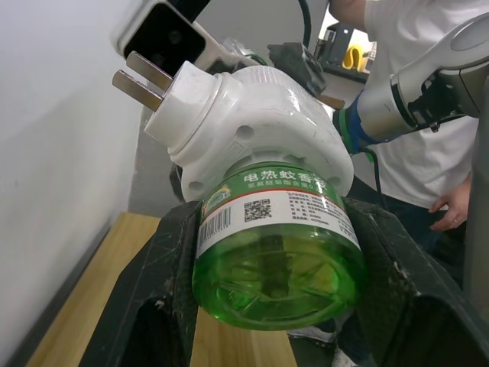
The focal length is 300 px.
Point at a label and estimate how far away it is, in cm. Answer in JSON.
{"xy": [263, 195], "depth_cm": 7.3}
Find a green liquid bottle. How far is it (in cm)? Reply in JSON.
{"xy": [280, 265], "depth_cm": 6.8}
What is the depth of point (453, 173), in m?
0.864
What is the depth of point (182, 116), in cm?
9.3
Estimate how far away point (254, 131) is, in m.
0.090
